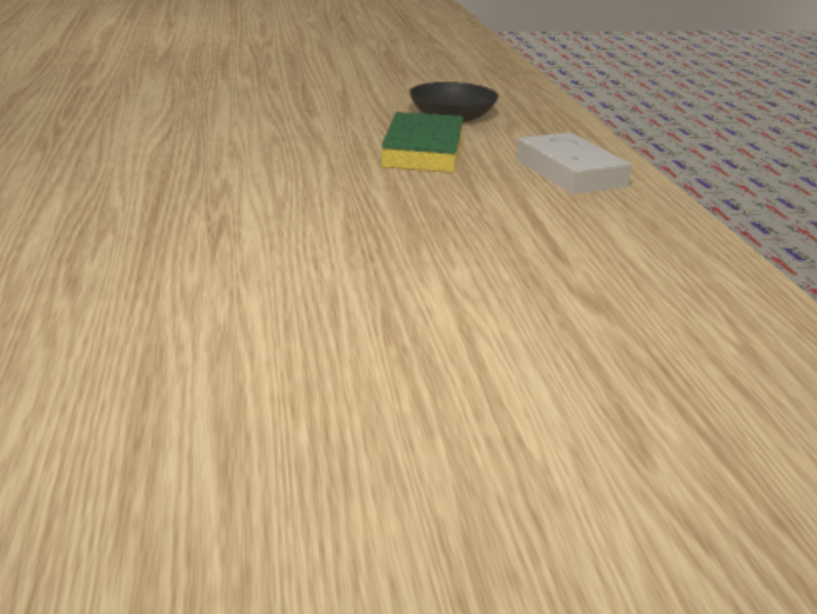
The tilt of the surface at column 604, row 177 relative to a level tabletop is 90°.
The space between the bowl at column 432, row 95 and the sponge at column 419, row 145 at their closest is 2.8 cm.
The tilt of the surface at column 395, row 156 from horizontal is 89°.
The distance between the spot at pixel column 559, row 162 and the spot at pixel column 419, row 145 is 13.7 cm.
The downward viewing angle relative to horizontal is 28°.
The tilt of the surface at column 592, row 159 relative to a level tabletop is 1°.
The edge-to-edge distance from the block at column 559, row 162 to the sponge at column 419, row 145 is 6.0 cm.
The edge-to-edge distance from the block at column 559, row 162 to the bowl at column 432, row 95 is 10.4 cm.
